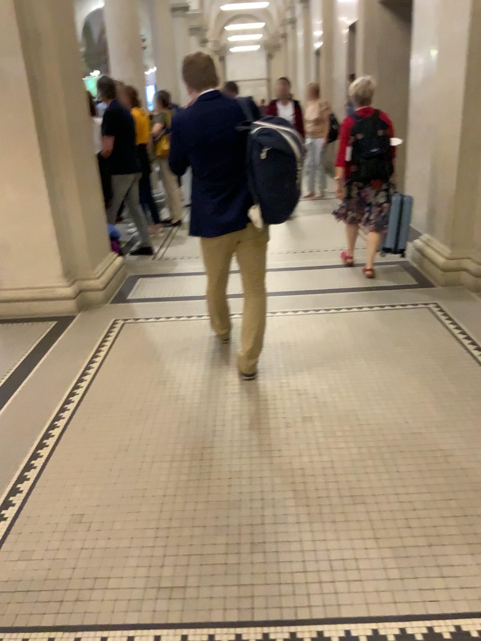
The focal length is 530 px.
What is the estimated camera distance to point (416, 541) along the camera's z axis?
1.87 meters

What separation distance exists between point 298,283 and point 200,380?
1.79 meters

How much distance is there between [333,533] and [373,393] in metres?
1.03

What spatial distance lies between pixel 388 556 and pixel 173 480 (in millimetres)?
906

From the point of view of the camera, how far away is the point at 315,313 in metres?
3.92

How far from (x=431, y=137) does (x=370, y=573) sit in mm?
3703

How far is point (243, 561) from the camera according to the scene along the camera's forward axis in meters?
1.83

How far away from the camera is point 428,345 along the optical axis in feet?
10.8

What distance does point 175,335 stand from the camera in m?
3.70

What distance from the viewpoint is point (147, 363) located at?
330 centimetres

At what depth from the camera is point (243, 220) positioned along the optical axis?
2.83 m

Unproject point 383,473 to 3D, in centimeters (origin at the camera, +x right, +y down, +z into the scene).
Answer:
(59, 64, 220)

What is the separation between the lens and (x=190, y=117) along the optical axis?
2.72m

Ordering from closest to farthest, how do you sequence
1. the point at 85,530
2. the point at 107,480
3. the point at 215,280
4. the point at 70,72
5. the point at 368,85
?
the point at 85,530
the point at 107,480
the point at 215,280
the point at 70,72
the point at 368,85

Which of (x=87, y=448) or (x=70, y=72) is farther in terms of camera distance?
(x=70, y=72)

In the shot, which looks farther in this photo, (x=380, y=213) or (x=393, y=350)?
(x=380, y=213)

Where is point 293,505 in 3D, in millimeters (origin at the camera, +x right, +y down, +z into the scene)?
(200, 725, 2066)

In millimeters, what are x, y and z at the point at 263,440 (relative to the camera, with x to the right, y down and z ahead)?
(100, 567, 2477)

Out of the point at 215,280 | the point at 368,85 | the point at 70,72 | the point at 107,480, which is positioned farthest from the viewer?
the point at 368,85

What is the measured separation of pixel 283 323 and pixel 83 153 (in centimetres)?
218

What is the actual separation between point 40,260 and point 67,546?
276 cm

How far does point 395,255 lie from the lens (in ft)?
15.7
